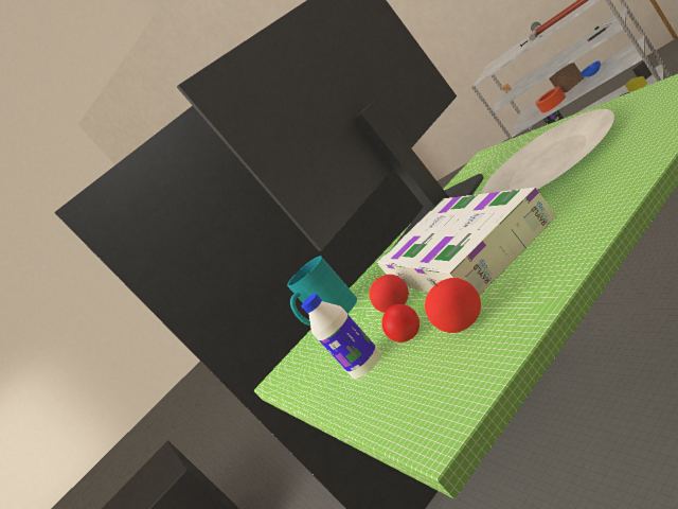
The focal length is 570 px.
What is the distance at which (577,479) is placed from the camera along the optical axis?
1.389 m

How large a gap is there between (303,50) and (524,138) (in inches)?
20.57

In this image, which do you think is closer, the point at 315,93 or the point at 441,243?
the point at 441,243

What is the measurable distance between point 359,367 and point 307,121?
49.7cm

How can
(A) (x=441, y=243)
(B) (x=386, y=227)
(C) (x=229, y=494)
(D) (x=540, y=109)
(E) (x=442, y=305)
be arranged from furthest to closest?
(C) (x=229, y=494) > (D) (x=540, y=109) > (B) (x=386, y=227) > (A) (x=441, y=243) > (E) (x=442, y=305)

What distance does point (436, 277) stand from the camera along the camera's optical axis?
33.85 inches

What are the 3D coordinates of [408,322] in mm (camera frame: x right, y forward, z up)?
(101, 829, -99)

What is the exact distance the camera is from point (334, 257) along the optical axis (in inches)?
63.85

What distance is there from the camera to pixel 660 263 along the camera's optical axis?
6.010 feet

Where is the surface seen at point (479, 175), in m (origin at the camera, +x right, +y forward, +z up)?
(0.306, 1.248, 0.172)

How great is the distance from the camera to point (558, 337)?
0.644m

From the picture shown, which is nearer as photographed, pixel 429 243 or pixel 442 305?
pixel 442 305

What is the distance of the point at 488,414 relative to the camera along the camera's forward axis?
1.958 feet

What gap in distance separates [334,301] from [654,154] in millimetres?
611

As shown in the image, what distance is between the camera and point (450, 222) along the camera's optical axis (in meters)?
0.972

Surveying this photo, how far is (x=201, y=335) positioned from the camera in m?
1.454

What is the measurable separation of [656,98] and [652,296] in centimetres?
97.2
